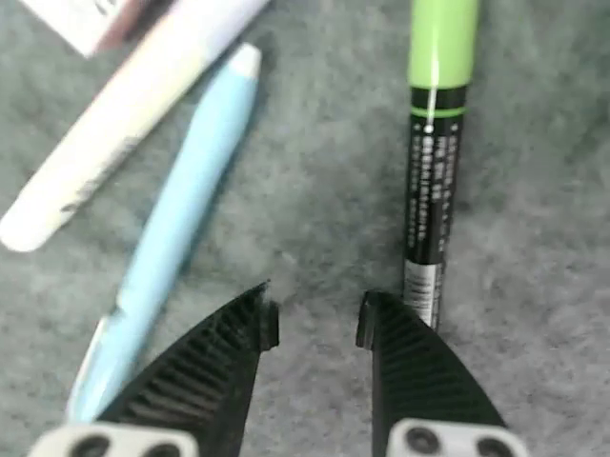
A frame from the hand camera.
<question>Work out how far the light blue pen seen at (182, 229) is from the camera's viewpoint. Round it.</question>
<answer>11 centimetres</answer>
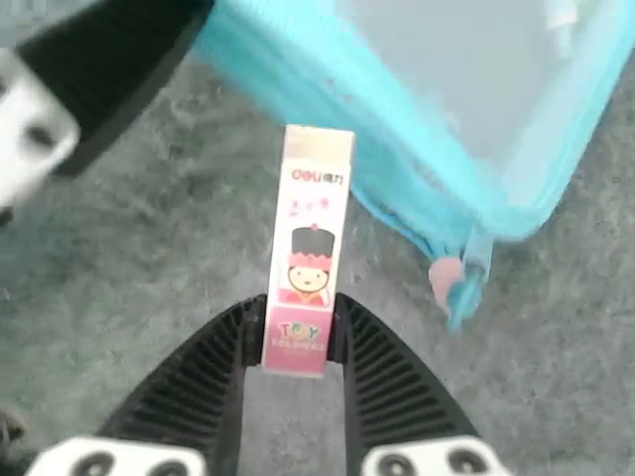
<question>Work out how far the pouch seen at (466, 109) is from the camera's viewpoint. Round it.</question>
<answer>20 centimetres</answer>
